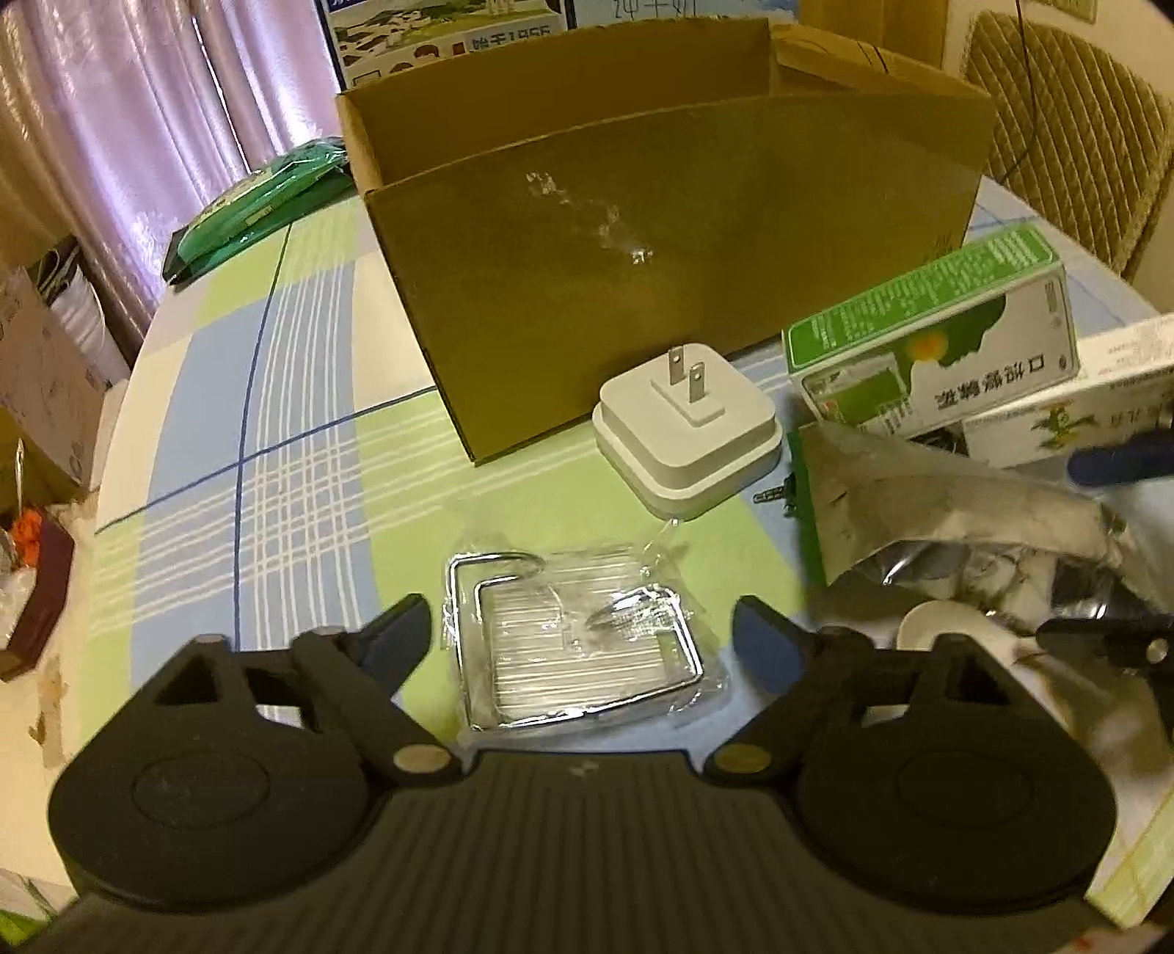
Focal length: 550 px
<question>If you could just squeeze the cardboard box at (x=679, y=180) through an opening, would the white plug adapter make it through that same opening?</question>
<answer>yes</answer>
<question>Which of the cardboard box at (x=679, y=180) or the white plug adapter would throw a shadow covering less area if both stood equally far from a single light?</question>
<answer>the white plug adapter</answer>
